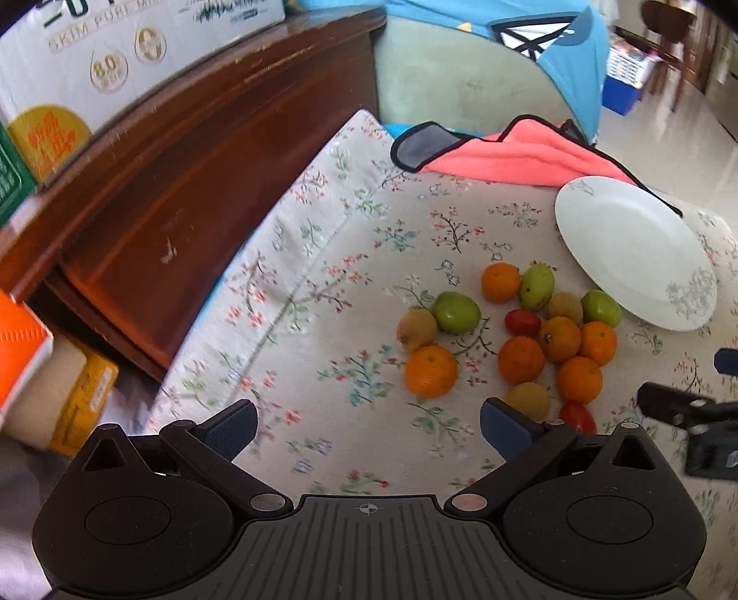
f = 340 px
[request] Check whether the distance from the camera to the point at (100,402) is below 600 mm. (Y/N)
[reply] Y
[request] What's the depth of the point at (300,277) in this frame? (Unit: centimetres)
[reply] 28.3 cm.
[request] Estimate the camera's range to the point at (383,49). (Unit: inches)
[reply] 14.4 in.
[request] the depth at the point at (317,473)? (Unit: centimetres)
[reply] Roughly 19.7 cm from the viewpoint.
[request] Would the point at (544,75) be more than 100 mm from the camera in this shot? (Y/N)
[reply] Y
